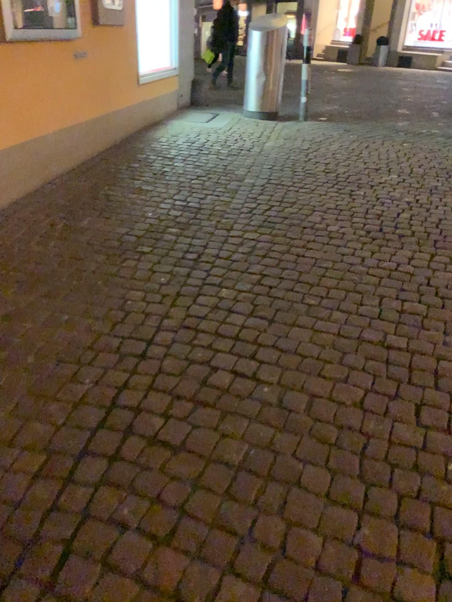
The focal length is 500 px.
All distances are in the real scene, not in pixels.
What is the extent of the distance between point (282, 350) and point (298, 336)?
134mm

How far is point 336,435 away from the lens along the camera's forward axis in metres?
1.71

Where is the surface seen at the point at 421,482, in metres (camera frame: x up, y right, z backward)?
(-0.58, 0.61, -1.54)

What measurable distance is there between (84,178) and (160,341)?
7.80 feet

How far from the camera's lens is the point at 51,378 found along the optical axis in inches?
76.9

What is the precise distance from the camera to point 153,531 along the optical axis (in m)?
1.38

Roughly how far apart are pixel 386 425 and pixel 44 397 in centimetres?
124

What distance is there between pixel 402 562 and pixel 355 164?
4.14 meters

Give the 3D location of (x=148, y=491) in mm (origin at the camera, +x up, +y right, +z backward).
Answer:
(-596, -232, -1506)

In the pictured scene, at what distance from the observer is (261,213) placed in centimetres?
365

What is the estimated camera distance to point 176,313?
2.41 metres

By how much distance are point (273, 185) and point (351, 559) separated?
3.36m

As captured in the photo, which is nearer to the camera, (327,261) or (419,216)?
(327,261)

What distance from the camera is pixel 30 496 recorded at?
1.49 meters

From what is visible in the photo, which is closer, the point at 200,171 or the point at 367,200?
the point at 367,200

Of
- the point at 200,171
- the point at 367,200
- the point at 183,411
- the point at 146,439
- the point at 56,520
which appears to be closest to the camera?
the point at 56,520

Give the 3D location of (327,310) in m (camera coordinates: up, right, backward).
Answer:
(-0.08, 0.50, -2.43)

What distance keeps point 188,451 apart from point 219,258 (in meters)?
1.51

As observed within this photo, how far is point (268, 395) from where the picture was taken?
1.89 meters

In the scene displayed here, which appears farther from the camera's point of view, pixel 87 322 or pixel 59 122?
pixel 59 122

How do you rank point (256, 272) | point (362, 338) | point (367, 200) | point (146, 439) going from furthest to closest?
point (367, 200)
point (256, 272)
point (362, 338)
point (146, 439)

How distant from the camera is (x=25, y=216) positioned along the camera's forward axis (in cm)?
338

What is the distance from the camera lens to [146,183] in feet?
13.5
